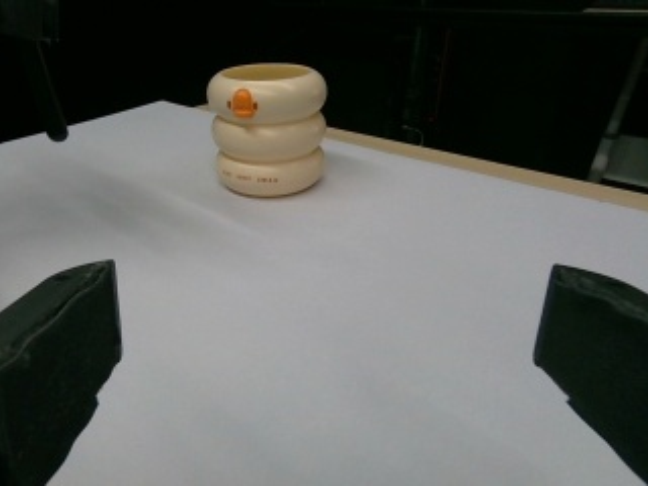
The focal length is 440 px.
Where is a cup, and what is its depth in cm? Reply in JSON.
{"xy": [266, 96], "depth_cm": 34.1}
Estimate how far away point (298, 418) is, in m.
0.198
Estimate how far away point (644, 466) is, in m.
0.064
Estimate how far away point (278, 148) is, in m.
0.364
